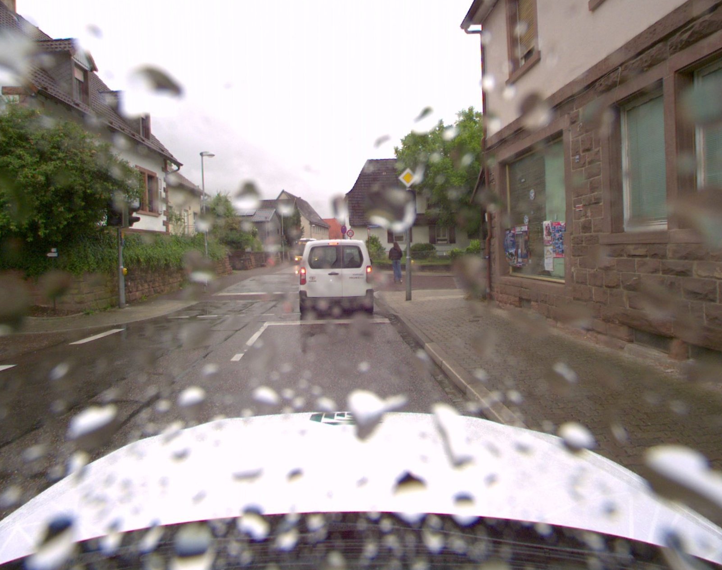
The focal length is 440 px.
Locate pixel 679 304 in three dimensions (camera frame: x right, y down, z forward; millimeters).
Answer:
(3285, 179, 4734)

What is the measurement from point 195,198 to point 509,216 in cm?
3184

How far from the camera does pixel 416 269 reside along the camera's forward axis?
2667 centimetres

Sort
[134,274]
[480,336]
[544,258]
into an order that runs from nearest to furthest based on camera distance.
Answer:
1. [480,336]
2. [544,258]
3. [134,274]

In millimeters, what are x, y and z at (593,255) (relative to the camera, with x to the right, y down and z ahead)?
(3160, -415, 6127)

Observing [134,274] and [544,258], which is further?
[134,274]

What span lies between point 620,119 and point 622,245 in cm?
165

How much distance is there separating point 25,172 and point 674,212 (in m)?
11.7

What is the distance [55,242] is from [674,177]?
1264 cm

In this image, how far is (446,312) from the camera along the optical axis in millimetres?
9538

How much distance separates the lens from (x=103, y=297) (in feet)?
38.9

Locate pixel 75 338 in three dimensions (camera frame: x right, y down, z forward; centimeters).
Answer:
(-736, 136, 1100)

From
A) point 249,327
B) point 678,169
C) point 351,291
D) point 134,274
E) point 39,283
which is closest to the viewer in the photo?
point 678,169

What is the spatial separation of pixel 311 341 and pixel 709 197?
24.5ft

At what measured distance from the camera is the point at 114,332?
12565mm

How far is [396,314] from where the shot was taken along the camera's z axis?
9891mm

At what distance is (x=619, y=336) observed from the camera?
5.77 metres

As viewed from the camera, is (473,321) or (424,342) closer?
(424,342)

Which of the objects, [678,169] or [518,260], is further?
[518,260]

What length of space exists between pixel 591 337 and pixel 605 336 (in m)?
0.30

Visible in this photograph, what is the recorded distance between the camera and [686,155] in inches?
184

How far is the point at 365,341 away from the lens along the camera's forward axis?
10.1 meters

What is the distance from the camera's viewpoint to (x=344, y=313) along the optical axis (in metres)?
10.2
